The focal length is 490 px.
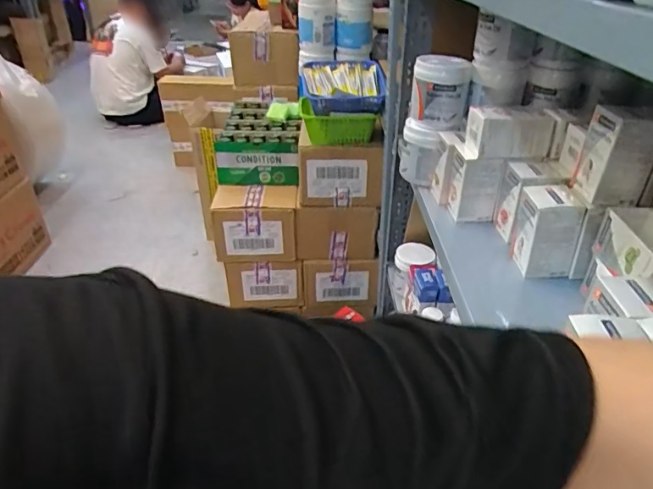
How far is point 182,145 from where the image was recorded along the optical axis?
255.6 cm

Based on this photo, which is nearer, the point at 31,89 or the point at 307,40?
the point at 307,40

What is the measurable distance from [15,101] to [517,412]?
259.3 cm

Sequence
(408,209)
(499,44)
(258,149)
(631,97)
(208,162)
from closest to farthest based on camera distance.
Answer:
(499,44) → (631,97) → (408,209) → (258,149) → (208,162)

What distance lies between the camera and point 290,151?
1.35m

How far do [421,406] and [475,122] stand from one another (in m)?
0.58

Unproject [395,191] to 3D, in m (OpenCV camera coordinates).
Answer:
(0.160, -0.122, 1.115)

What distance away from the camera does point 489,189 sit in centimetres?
68.3

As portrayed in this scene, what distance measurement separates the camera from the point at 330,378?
0.576ft

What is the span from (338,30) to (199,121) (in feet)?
2.43

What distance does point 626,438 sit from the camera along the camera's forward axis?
0.613 ft

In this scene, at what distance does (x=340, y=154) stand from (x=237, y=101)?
0.52 meters

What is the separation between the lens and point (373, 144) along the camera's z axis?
1.24m

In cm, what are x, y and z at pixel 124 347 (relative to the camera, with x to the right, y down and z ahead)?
(-6.0, 3.1, 15.3)

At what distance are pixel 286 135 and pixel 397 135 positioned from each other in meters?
0.44

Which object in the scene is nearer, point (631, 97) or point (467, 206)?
point (467, 206)

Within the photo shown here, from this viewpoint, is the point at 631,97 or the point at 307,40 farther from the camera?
the point at 307,40

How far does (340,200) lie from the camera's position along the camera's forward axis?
1276mm

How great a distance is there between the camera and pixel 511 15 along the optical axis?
41.5 cm

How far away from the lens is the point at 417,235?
1065mm

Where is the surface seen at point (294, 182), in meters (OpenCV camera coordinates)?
(-0.088, -0.174, 1.377)

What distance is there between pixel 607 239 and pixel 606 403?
387 millimetres

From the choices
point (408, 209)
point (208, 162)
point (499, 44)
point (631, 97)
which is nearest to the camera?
point (499, 44)
